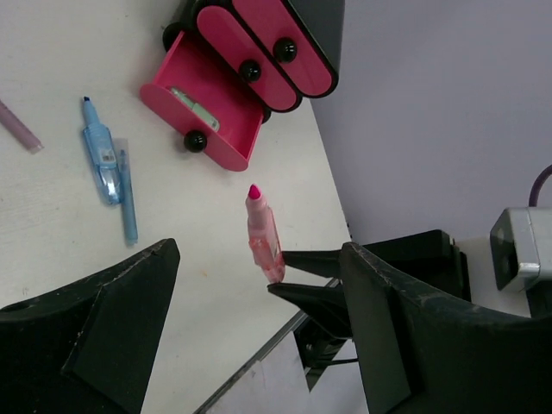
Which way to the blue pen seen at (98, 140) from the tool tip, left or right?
I'm going with left.
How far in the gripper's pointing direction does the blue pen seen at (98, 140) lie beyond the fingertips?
Roughly 0.196m.
